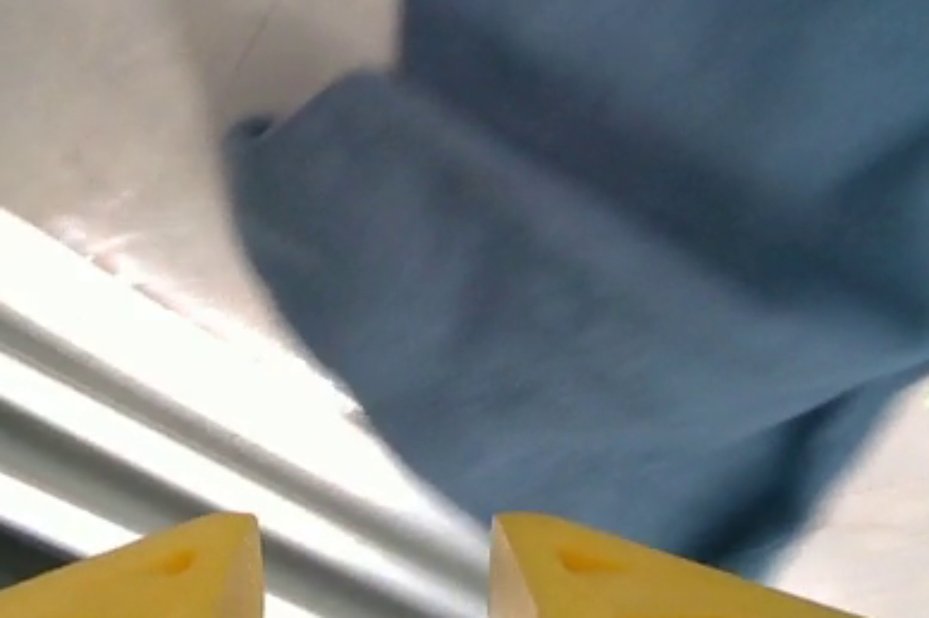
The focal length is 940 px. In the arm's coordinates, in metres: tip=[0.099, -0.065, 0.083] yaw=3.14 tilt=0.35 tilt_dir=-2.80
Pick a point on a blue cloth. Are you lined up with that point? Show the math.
Blue cloth: pixel (751, 132)
Spot straight below the gripper: (234, 284)
Gap right in the picture: about 0.100 m
Gap up in the picture: about 0.017 m
Picture right, in the arm's axes = (cos(yaw), sin(yaw)) = (cos(3.14), sin(3.14)) = (-1.000, 0.002)
Picture up, in the arm's axes = (-sin(yaw), cos(yaw)) = (-0.002, -1.000)
Move = gap right * picture right + gap up * picture up = 0.100 * (-1.000, 0.002) + 0.017 * (-0.002, -1.000) = (-0.100, -0.017) m
Target = tip + move = (0.099, -0.065) + (-0.100, -0.017) = (-0.001, -0.082) m
Length of the move = sqrt((-0.100)^2 + (-0.017)^2) = 0.101 m
Lined up (within 0.02 m)? 0.101 >= 0.02, so no
